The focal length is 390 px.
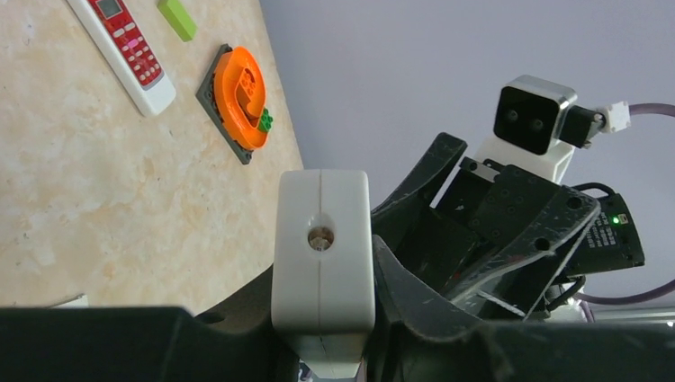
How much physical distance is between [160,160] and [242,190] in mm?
165

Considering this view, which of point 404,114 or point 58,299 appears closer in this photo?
point 58,299

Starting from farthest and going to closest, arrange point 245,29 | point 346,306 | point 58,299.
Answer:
point 245,29 > point 58,299 > point 346,306

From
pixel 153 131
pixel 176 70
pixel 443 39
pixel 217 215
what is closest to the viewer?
pixel 153 131

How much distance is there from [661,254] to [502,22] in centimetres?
56.5

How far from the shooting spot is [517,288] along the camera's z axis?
22.7 centimetres

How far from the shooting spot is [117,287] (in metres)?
0.335

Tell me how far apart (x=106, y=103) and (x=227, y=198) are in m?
0.202

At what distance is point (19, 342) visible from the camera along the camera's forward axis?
0.112 ft

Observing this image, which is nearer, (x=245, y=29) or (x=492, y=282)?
(x=492, y=282)

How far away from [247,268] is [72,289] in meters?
0.262

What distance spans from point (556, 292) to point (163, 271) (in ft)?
1.250

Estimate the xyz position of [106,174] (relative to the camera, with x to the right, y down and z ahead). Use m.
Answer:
(-0.205, -0.014, 0.343)

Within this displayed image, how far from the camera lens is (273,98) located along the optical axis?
2.363ft

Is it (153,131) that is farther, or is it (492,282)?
(153,131)

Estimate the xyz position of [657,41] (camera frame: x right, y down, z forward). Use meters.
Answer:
(0.547, -0.255, 0.659)

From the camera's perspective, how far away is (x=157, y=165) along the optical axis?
0.407 meters

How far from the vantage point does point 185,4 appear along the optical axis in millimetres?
500

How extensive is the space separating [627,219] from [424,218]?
0.144 meters

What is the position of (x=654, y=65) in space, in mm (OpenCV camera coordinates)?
(552, -219, 670)

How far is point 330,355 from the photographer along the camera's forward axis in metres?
0.100

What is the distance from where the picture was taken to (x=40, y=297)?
27.2cm

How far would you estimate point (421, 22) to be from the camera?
730 mm
